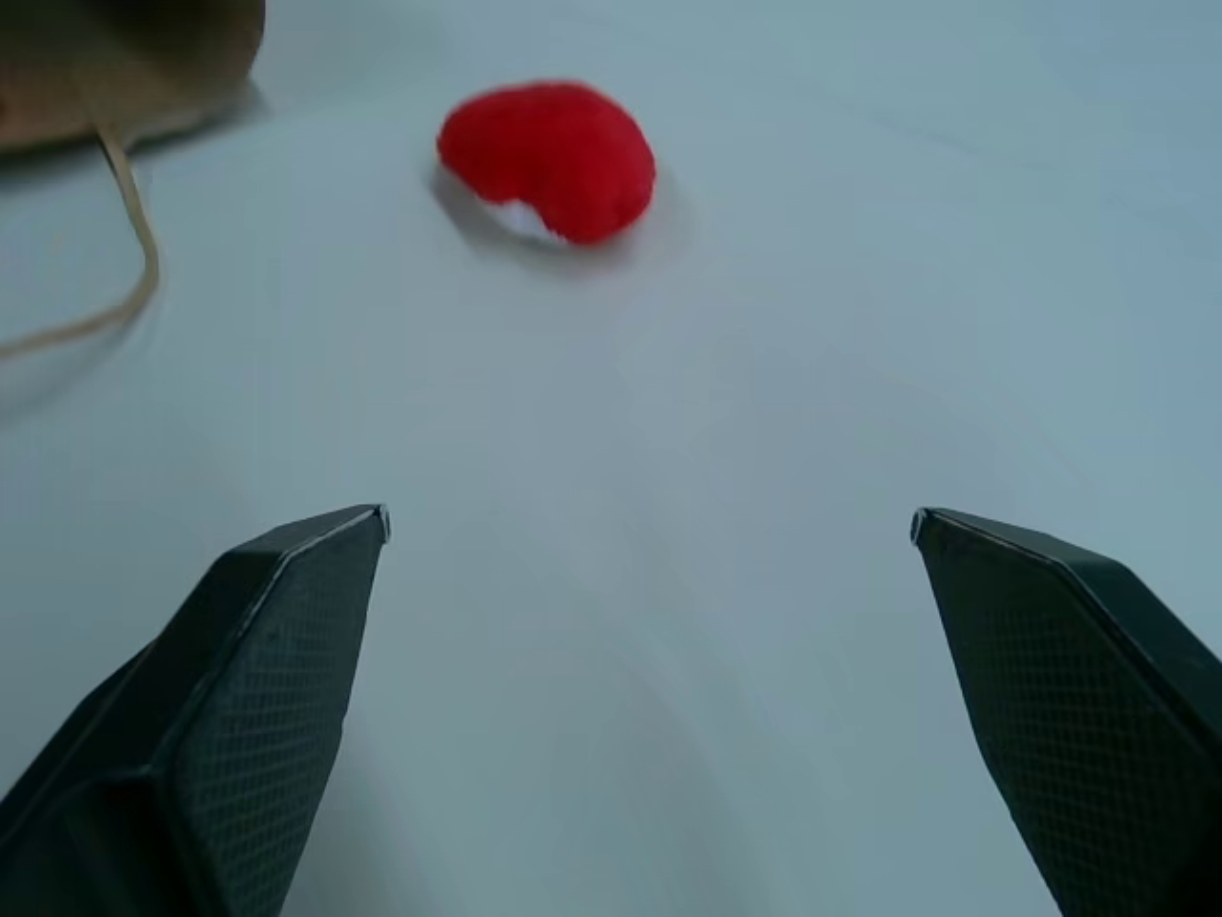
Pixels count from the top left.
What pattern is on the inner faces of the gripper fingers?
A fine grid of small squares
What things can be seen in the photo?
There is a soft red and white object, part of a brown object with a tan cord by it, and two dark gripper fingers.
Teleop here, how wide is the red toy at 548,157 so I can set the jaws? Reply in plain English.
I'd estimate 2.3 inches.
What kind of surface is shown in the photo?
It is a smooth, plain, pale surface with a slightly bluish-grey look.
